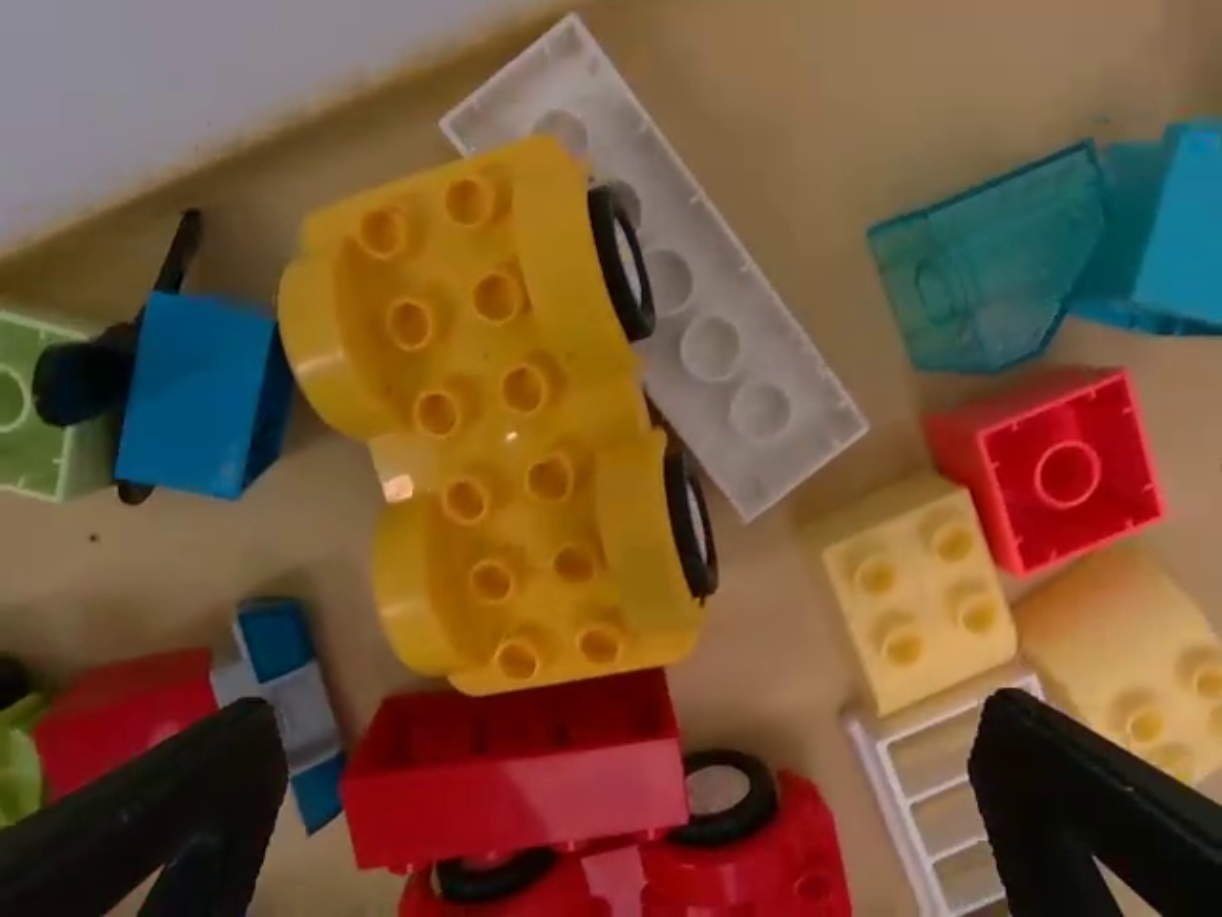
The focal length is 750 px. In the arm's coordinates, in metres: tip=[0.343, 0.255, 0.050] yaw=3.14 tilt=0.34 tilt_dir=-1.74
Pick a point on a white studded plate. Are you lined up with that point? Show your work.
White studded plate: at (711, 344)
Where the gripper would land: (616, 626)
Offset right in the picture ≈ 0.021 m
Offset up in the picture ≈ 0.052 m
Picture right, in the arm's axes = (cos(yaw), sin(yaw)) = (cos(3.14), sin(3.14)) = (-1.000, 0.002)
Picture up, in the arm's axes = (-sin(yaw), cos(yaw)) = (-0.002, -1.000)
Move = offset right × picture right + offset up × picture up = 0.021 × (-1.000, 0.002) + 0.052 × (-0.002, -1.000) = (-0.021, -0.052) m
Target = tip + move = (0.343, 0.255) + (-0.021, -0.052) = (0.322, 0.203) m
Distance to move = √((-0.021)² + (-0.052)²) = 0.056 m
Lined up (within 0.02 m)? 0.056 ≥ 0.02, so no
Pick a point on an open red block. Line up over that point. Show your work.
Open red block: at (514, 774)
Where the gripper would land: (616, 626)
Offset right in the picture ≈ -0.019 m
Offset up in the picture ≈ -0.029 m
Picture right, in the arm's axes = (cos(yaw), sin(yaw)) = (cos(3.14), sin(3.14)) = (-1.000, 0.002)
Picture up, in the arm's axes = (-sin(yaw), cos(yaw)) = (-0.002, -1.000)
Move = offset right × picture right + offset up × picture up = -0.019 × (-1.000, 0.002) + (-0.029) × (-0.002, -1.000) = (0.019, 0.029) m
Target = tip + move = (0.343, 0.255) + (0.019, 0.029) = (0.362, 0.284) m
Distance to move = √(0.019² + 0.029²) = 0.035 m
Lined up before the move (within 0.02 m)? 0.035 ≥ 0.02, so no
